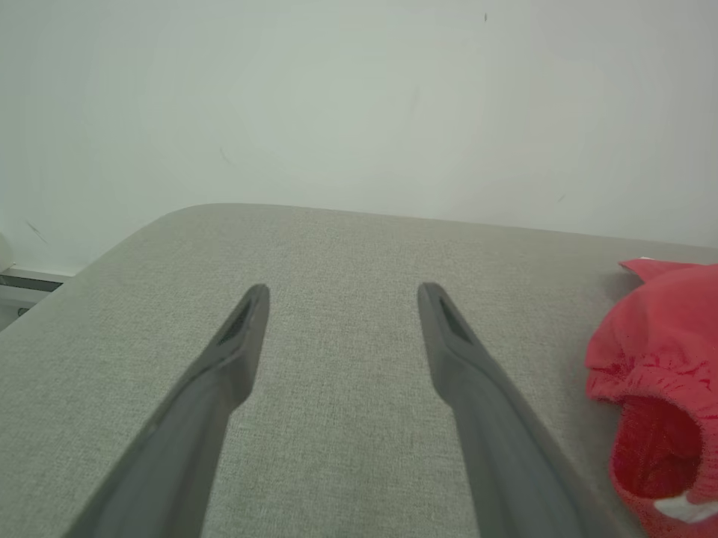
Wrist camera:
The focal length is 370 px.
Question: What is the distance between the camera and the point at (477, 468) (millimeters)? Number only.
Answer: 70

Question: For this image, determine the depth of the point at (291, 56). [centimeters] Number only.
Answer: 57.2

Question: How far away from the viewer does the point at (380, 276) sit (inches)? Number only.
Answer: 13.4

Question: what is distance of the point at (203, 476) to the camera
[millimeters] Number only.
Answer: 66

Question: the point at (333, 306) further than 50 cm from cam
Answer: No

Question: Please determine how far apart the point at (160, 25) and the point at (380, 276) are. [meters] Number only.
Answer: 0.563

